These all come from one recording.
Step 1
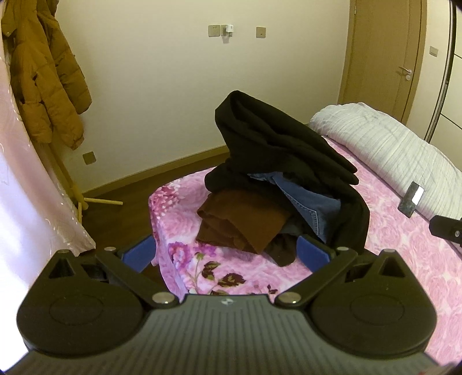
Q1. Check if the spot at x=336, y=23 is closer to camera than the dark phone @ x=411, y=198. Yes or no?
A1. No.

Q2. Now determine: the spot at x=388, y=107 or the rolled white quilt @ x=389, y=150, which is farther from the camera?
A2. The spot at x=388, y=107, it's more distant.

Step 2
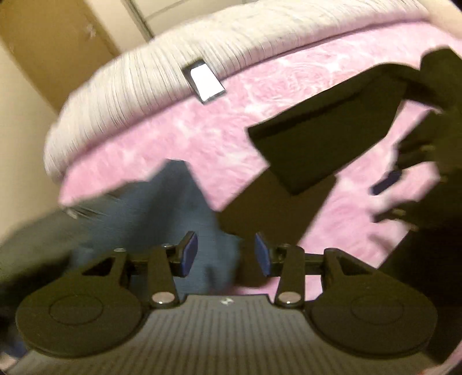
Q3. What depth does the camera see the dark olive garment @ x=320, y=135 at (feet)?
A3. Close to 1.3 feet.

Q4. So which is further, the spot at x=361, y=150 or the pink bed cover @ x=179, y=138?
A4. The farther one is the pink bed cover @ x=179, y=138.

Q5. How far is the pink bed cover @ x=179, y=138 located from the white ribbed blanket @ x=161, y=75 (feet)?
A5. My estimate is 0.8 feet.

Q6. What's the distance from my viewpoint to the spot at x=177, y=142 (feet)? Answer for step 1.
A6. 5.7 feet, roughly.

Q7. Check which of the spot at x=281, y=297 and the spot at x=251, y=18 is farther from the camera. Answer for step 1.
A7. The spot at x=251, y=18 lies farther out.

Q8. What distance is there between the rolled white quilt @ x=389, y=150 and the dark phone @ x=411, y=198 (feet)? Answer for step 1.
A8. I get 0.9 feet.

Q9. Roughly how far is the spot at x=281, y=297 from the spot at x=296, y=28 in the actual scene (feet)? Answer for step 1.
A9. 6.8 feet

